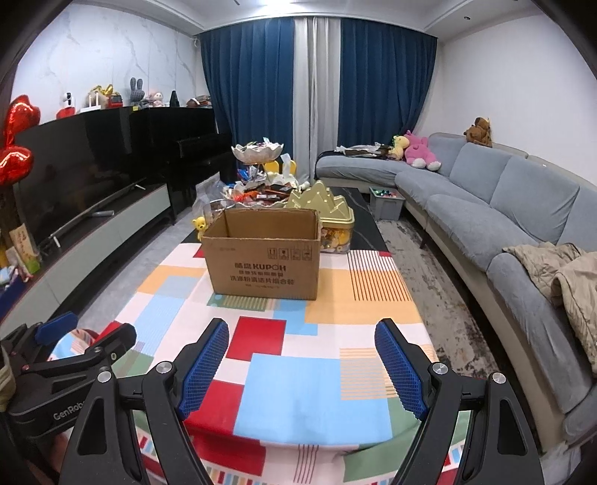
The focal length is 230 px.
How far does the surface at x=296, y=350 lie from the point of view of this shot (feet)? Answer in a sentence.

The estimated depth of the surface at x=296, y=350 from the camera is 1.3 ft.

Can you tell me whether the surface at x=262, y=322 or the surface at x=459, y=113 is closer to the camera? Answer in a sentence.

Comparing the surface at x=262, y=322 with the surface at x=459, y=113, the nearer to the camera is the surface at x=262, y=322.

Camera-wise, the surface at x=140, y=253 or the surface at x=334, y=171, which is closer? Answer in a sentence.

Between the surface at x=334, y=171 and the surface at x=140, y=253, the nearer to the camera turns out to be the surface at x=140, y=253.

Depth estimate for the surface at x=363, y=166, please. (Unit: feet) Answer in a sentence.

As far as I can tell, the surface at x=363, y=166 is 6.4 ft from the camera.

